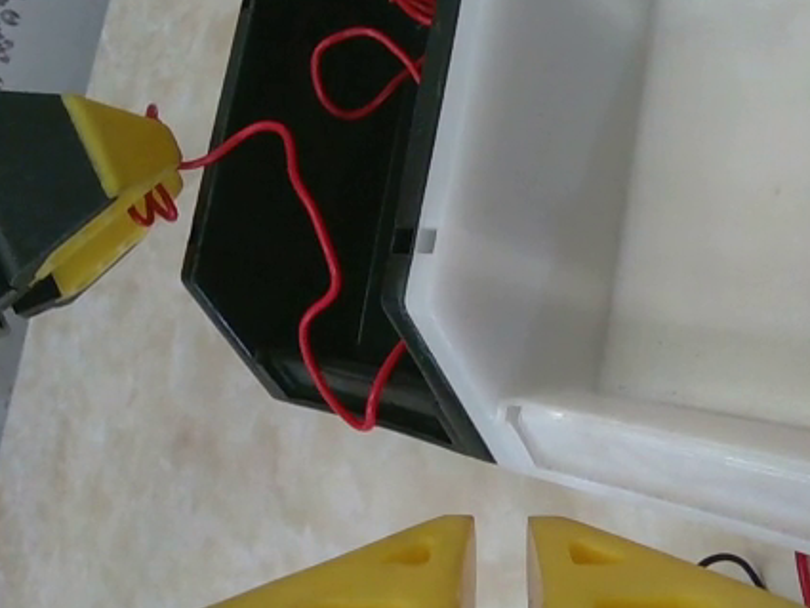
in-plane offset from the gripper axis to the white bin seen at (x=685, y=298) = 5.6 cm right, then 3.2 cm down
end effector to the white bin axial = 12.8 cm
